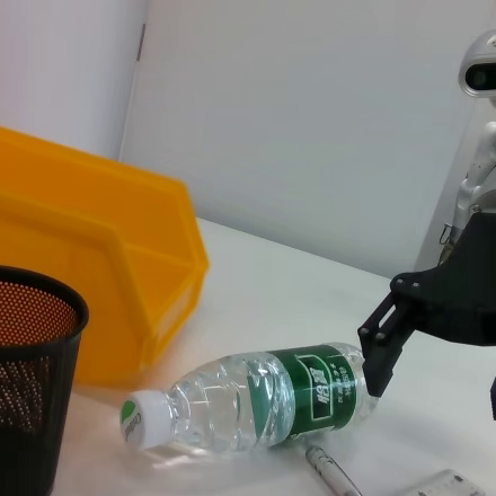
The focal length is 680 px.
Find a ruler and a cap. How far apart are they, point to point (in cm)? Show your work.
Ruler: at (441, 495), depth ≈ 45.1 cm
Cap: at (145, 416), depth ≈ 37.6 cm
Gap across the image ≈ 19.0 cm
Depth gap = 45.1 - 37.6 = 7.5 cm
Distance = √(gap across the image² + depth gap²) = √(19.0² + 7.5²) = 20.4 cm
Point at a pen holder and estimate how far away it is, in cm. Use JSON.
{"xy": [6, 326], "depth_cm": 36.1}
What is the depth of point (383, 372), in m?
0.374
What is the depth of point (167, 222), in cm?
53.1
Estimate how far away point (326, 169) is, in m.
0.828
